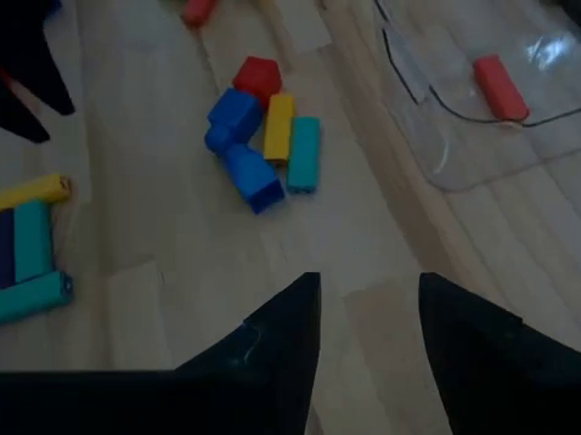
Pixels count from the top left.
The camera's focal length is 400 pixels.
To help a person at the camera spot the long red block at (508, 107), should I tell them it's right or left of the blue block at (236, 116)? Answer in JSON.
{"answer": "right"}

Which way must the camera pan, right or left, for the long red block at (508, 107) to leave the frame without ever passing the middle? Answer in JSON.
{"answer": "left"}

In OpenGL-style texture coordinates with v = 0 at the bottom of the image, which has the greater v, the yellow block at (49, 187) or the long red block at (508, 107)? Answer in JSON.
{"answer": "the long red block"}

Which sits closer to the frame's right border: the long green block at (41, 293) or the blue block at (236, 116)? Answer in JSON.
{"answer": "the blue block"}

